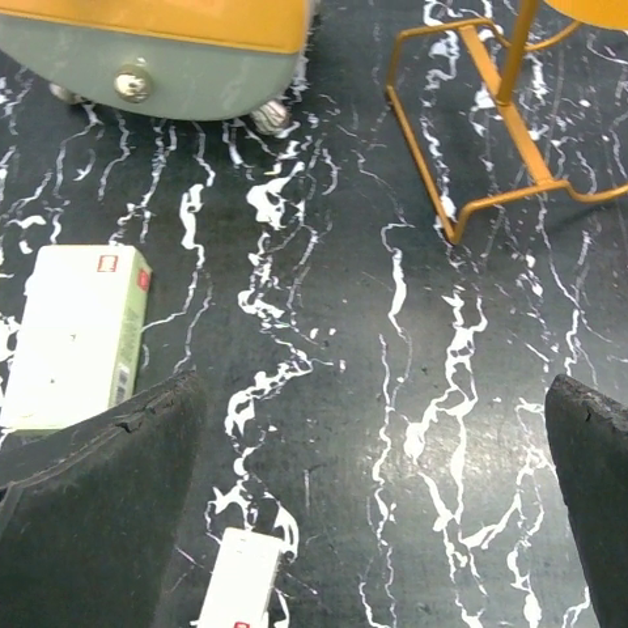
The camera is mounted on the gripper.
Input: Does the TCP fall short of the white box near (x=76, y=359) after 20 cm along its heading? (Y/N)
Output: N.
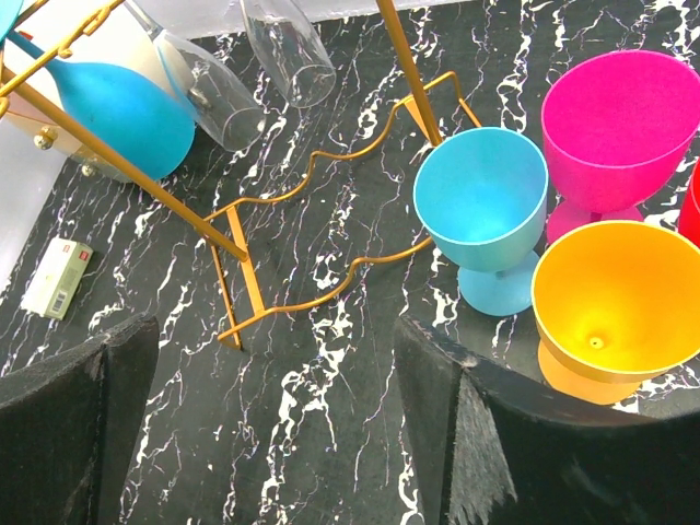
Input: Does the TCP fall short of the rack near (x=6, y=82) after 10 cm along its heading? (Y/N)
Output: Y.
